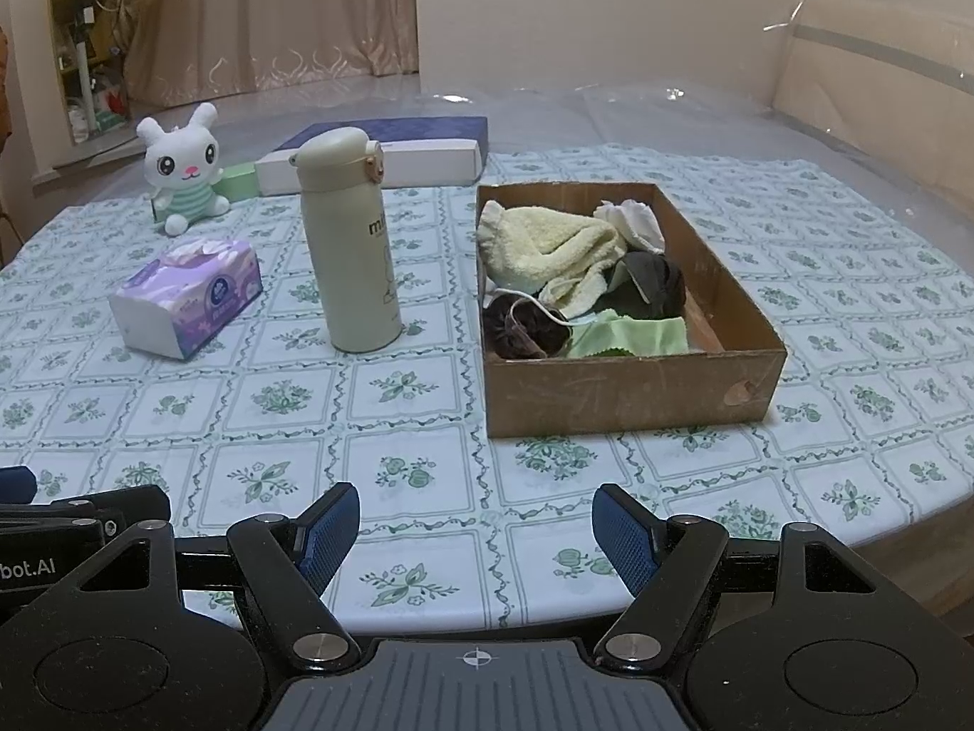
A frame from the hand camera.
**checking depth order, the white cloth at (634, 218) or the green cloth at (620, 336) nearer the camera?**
green cloth

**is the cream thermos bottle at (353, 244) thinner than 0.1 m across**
Yes

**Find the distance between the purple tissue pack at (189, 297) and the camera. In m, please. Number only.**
0.438

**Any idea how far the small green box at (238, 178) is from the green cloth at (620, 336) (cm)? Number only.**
71.2

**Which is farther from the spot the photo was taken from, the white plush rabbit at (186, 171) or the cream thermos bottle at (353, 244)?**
white plush rabbit

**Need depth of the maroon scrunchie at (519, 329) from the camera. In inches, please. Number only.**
14.4

